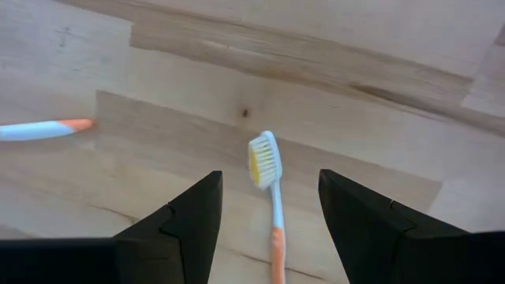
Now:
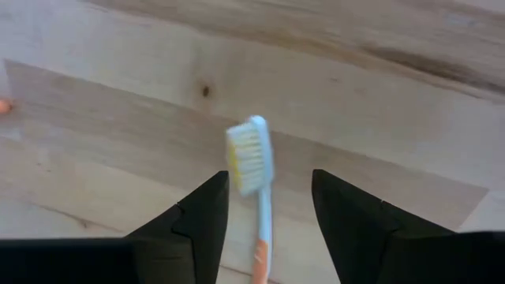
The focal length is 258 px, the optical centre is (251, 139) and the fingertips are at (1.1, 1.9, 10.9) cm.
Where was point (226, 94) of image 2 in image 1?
[259, 115]
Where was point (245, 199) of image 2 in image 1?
[265, 194]
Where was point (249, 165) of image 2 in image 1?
[264, 166]
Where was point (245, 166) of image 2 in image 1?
[261, 167]
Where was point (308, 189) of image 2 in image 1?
[314, 185]
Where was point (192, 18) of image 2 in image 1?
[238, 64]
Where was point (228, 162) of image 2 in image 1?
[250, 164]
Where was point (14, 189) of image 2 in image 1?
[80, 192]
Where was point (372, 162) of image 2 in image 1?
[361, 163]
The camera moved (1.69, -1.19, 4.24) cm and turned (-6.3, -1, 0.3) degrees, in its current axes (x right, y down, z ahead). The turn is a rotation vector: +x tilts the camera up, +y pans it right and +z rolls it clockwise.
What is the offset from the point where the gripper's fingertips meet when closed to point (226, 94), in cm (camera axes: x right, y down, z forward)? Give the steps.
Same point in image 1: (259, 115)
Lens distortion: small
Corrected for the turn = (259, 115) rotated by (6.3, 1, -0.3) degrees = (263, 86)
Disparity in x = 263 − 226 = 37 px
Pixels from centre = 263 − 251 = 12 px
Depth = (focal length × move right − pixels from centre × move ahead) / disparity = (258 × 1.69 − 12 × 4.24) / 37 = (436.02 − 50.88) / 37 = 385.14 / 37 = 10.4 cm
Right of the camera = (x − centre x) × depth / focal length = (226 − 251) × 10.4 / 258 = -1.0 cm
Down from the camera = (y − centre y) × depth / focal length = (94 − 139) × 10.4 / 258 = -1.8 cm
From the fingertips = (right, down, depth) − fingertips = (-1.0, -1.8, 10.4) − (1.1, 1.9, 10.9) = (-2.1, -3.7, -0.5) cm
Between the fingers? no
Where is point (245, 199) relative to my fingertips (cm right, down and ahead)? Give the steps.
Same point in image 1: (265, 194)
Lens distortion: small
Corrected for the turn = (265, 194) rotated by (6.3, 1, -0.3) degrees = (269, 165)
Disparity in y = 165 − 199 = -34 px
Pixels from centre = 165 − 139 = 26 px
Depth = (focal length × move down − pixels from centre × move ahead) / disparity = (258 × (-1.19) − 26 × 4.24) / (-34) = (-307.02 − 110.24) / (-34) = -417.26 / (-34) = 12.3 cm
Right of the camera = (x − centre x) × depth / focal length = (245 − 251) × 12.3 / 258 = -0.3 cm
Down from the camera = (y − centre y) × depth / focal length = (199 − 139) × 12.3 / 258 = 2.9 cm
From the fingertips = (right, down, depth) − fingertips = (-0.3, 2.9, 12.3) − (1.1, 1.9, 10.9) = (-1.4, 1.0, 1.4) cm
Between the fingers? maybe
